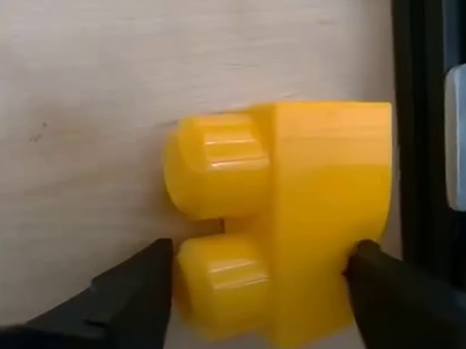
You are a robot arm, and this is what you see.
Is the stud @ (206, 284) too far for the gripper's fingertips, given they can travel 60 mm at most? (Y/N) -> N.
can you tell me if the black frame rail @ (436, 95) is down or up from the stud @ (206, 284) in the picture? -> Up.
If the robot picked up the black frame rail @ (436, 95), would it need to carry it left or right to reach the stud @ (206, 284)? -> Left.
